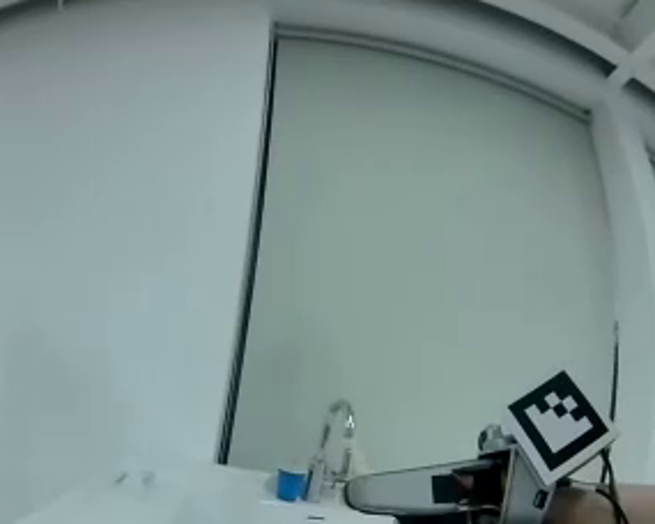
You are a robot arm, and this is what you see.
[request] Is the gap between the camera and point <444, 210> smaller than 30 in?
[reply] no
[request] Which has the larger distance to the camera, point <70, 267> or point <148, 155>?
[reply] point <148, 155>
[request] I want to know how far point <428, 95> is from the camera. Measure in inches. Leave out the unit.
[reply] 62.0
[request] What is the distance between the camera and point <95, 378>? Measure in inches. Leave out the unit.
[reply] 29.4
